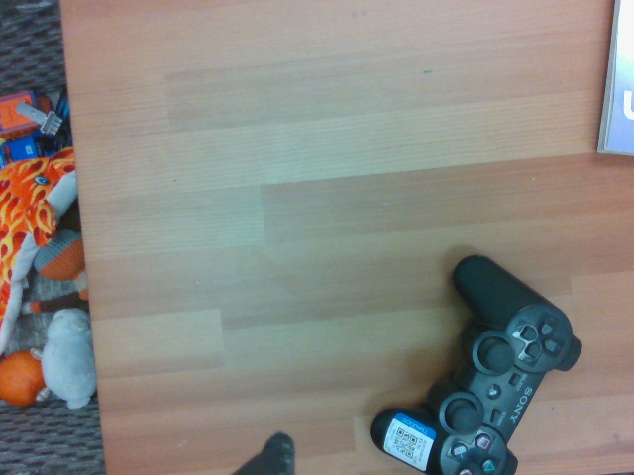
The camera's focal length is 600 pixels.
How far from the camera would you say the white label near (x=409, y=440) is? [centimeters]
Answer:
41 centimeters
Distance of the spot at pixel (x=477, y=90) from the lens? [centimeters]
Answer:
47 centimeters
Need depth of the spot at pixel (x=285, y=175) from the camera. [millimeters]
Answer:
467 millimeters
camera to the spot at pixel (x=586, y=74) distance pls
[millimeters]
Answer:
465 millimeters
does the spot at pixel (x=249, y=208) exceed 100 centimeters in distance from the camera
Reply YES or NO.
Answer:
NO
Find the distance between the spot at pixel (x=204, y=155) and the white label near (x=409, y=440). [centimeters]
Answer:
26 centimeters
